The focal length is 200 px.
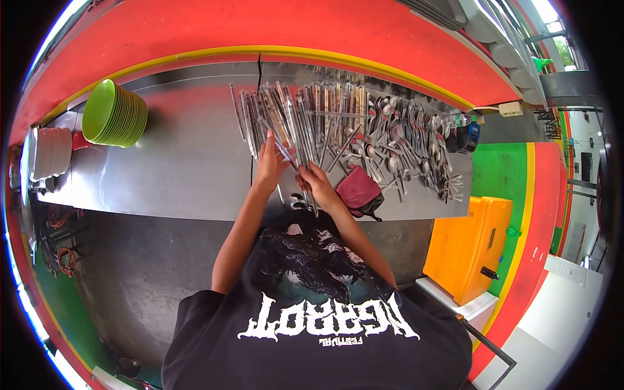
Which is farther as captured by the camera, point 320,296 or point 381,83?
point 381,83

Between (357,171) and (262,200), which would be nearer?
(262,200)

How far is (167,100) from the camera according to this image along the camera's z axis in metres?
0.519

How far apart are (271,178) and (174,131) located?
0.436m

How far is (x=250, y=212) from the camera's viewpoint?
38.8cm

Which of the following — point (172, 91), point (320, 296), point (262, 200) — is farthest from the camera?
point (172, 91)

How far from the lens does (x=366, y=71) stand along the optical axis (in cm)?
56.2

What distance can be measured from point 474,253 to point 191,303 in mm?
1768

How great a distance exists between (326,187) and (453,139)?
0.700m

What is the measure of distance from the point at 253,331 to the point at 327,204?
317mm

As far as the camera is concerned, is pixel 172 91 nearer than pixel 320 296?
No

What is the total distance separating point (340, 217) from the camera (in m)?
0.447

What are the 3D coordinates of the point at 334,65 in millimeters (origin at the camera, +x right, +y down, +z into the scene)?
(79, -418, 541)

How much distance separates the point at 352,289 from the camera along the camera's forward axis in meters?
0.270

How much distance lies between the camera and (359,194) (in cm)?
61.9

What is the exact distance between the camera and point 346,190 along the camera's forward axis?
613 millimetres

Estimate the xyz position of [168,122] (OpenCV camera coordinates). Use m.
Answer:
(-0.496, -0.257, 0.532)

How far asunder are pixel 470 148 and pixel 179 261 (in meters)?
2.029

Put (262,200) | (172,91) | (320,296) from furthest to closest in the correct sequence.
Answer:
(172,91)
(262,200)
(320,296)

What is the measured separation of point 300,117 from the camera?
57.2cm

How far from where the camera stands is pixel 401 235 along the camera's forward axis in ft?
5.547

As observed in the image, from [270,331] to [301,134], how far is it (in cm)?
51.8

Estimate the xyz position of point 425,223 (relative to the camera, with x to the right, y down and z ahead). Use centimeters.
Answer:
(116.1, 27.6, 175.0)
